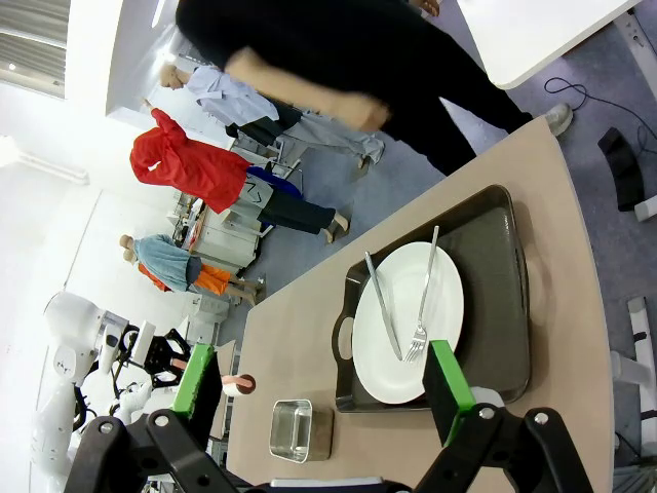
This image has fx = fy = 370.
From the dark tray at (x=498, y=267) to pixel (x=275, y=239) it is 3.9 meters.
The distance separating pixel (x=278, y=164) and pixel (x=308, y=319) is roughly 4.1 meters.
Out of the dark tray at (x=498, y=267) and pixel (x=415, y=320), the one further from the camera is pixel (x=415, y=320).
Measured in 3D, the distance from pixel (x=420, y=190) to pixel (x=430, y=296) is 1.7 meters.
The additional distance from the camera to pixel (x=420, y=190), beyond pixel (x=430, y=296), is 1.6 meters.
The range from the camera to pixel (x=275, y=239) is 4.2 meters.
